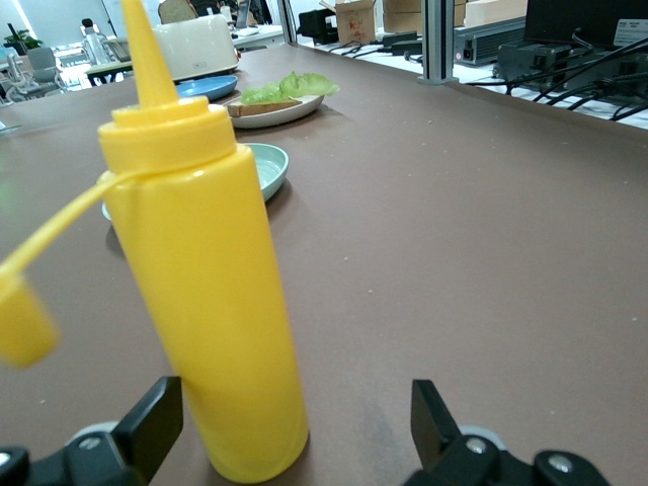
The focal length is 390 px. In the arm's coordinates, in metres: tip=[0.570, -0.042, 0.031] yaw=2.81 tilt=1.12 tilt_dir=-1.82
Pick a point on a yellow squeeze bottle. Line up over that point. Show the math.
Yellow squeeze bottle: pixel (208, 304)
Going straight down, the gripper lands at: (300, 387)
Gap right in the picture: about -0.012 m
Gap up in the picture: about -0.020 m, after correcting for the viewing angle (in raw pixels, the point is above the landing spot)
Picture right, in the arm's axes = (cos(yaw), sin(yaw)) = (cos(2.81), sin(2.81)) = (-0.946, 0.326)
Picture up, in the arm's axes = (-sin(yaw), cos(yaw)) = (-0.326, -0.946)
Move = gap right * picture right + gap up * picture up = -0.012 * (-0.946, 0.326) + (-0.020) * (-0.326, -0.946) = (0.018, 0.015) m
New position = tip + move = (0.570, -0.042) + (0.018, 0.015) = (0.588, -0.027) m
Length of the move = sqrt(0.018^2 + 0.015^2) = 0.023 m
Lined up before the move (within 0.02 m)? 0.023 >= 0.02, so no
